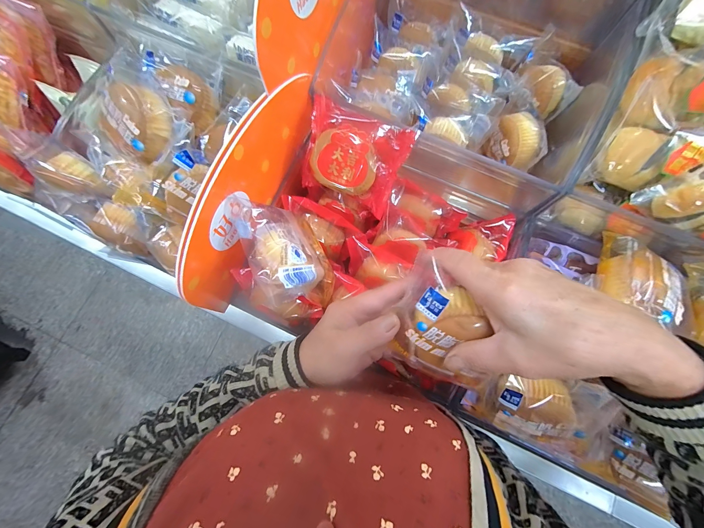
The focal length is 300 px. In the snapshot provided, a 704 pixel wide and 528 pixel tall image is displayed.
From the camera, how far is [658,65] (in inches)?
11.62

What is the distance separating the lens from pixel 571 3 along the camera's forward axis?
1.246 ft

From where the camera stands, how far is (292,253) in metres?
0.279

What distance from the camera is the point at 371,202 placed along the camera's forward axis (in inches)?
14.52

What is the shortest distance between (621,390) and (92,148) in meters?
0.543

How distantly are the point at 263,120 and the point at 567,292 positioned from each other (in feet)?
0.992

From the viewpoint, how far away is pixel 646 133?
0.954 ft

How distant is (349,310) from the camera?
265 millimetres

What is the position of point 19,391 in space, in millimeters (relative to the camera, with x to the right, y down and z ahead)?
(-1336, 512, 1212)

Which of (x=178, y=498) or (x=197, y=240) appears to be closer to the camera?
(x=178, y=498)

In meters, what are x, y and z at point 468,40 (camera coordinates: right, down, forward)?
(0.161, -0.309, 0.416)

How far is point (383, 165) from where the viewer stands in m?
0.345

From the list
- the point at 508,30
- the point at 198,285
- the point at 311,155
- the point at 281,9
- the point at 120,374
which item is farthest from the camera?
the point at 120,374

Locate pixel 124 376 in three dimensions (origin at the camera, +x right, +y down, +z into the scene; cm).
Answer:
(-92.8, 45.9, 122.9)

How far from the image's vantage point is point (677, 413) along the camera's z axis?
0.545 ft

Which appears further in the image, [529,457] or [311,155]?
[529,457]

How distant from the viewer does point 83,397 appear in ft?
3.971

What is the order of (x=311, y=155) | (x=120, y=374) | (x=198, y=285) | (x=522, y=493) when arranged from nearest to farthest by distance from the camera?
(x=522, y=493), (x=198, y=285), (x=311, y=155), (x=120, y=374)

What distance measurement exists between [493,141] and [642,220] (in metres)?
0.196

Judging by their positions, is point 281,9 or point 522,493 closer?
point 522,493

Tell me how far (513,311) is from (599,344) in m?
0.045

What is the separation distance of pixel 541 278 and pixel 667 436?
118mm

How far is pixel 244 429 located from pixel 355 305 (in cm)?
12.6
